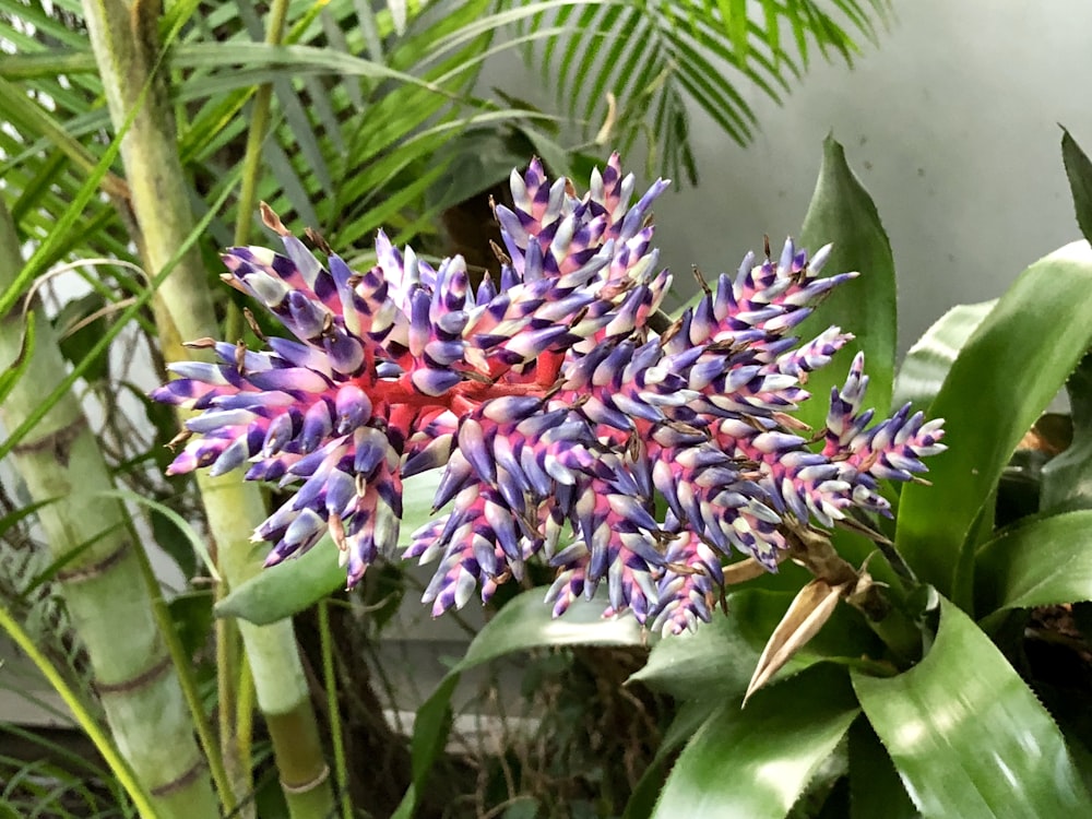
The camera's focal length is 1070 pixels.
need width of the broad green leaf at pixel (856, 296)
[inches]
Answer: That'd be about 2.1 inches.
